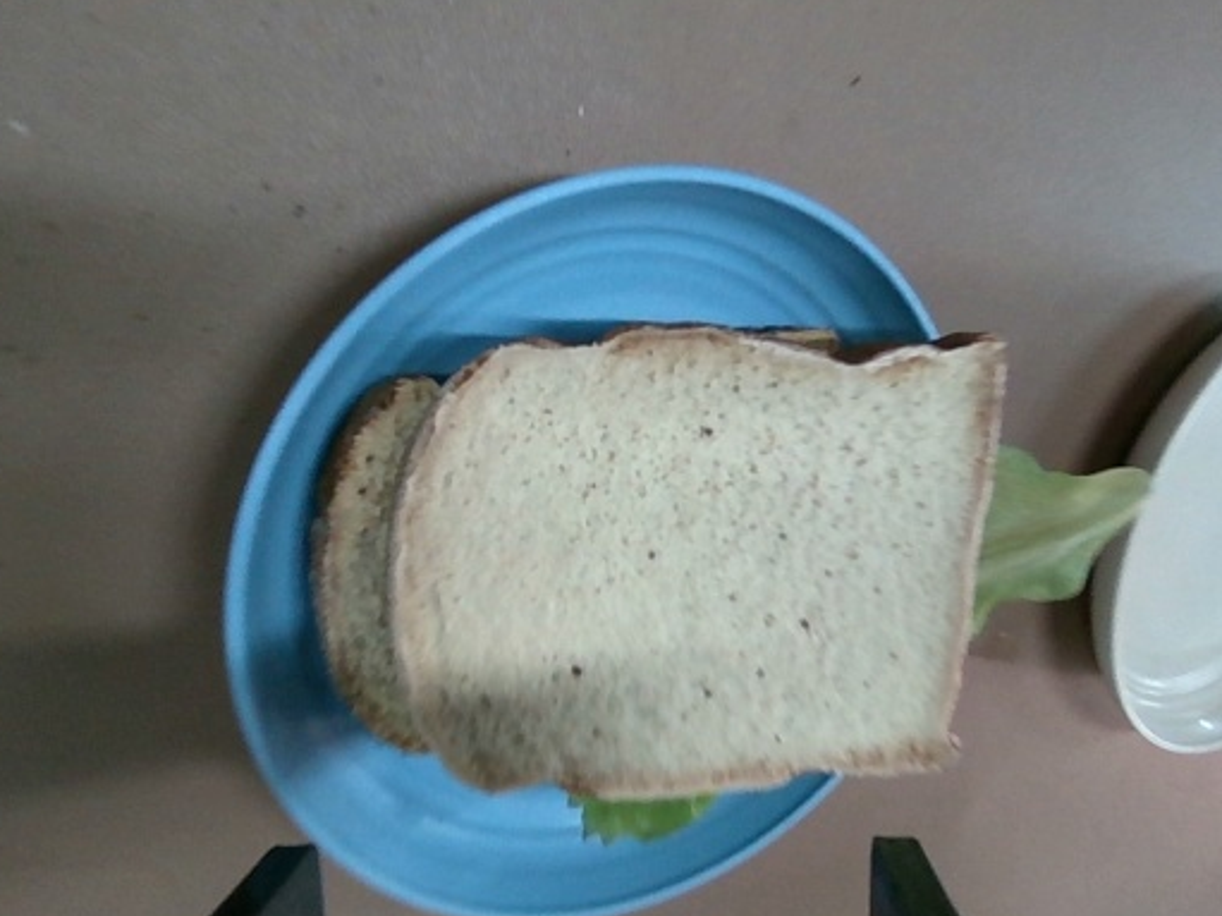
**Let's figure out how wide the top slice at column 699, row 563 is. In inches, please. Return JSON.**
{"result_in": 5.1}

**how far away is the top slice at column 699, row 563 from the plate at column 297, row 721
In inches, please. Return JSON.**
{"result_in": 3.9}

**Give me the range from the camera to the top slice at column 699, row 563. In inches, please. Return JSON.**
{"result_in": 7.8}

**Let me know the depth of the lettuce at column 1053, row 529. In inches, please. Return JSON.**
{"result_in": 11.6}

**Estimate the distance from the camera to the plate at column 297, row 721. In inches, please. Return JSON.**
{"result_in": 8.3}

